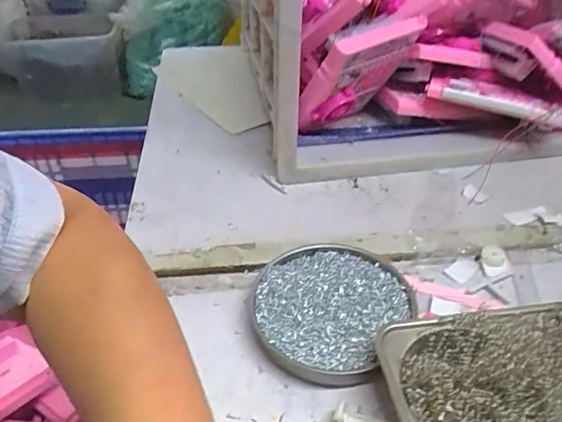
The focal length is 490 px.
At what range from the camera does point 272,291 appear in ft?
1.377

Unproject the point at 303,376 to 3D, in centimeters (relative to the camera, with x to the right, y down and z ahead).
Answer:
(1.7, 12.8, 38.0)

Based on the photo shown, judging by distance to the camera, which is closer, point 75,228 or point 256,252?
point 75,228

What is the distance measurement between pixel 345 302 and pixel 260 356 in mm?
85

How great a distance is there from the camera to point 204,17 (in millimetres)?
1981

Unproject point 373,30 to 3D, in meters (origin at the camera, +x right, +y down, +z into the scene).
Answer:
(0.098, -0.189, 0.518)

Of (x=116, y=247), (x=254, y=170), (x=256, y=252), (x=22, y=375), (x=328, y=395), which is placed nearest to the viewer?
(x=116, y=247)

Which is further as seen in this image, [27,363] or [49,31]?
[49,31]

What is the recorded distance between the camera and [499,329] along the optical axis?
35.9 centimetres

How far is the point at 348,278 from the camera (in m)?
0.436

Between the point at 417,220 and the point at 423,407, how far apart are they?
0.757ft

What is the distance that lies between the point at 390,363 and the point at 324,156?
290 millimetres

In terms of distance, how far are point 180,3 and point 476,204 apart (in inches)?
72.98

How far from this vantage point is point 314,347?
38.8 cm

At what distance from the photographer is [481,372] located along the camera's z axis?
0.332m

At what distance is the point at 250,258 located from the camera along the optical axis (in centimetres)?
47.8

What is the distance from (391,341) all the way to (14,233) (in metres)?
0.257

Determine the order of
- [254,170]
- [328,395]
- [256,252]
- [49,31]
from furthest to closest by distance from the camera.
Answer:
[49,31]
[254,170]
[256,252]
[328,395]

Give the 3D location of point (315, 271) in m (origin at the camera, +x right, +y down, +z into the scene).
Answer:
(0.031, 0.054, 0.444)

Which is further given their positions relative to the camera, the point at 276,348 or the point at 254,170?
the point at 254,170

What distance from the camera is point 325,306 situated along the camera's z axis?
0.418 m

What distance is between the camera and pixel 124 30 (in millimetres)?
2205

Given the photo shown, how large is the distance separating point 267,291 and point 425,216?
20.7 cm
